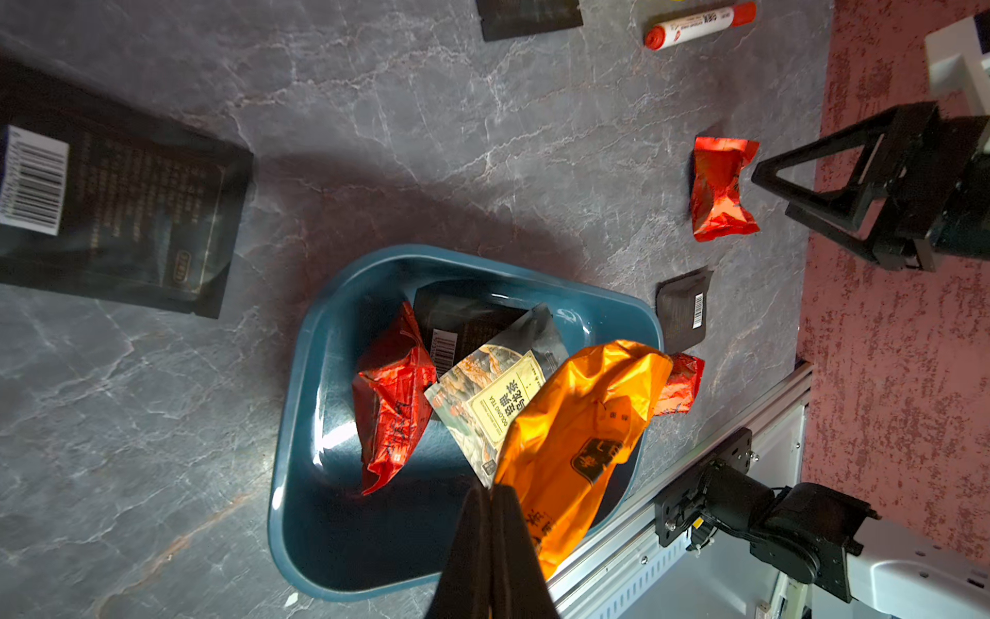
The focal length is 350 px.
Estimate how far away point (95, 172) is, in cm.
14.6
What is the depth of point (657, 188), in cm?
32.5
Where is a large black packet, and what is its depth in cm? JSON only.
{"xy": [117, 214], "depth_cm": 15.2}
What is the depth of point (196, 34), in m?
0.155
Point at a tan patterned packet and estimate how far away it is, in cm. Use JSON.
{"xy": [489, 400], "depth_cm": 20.0}
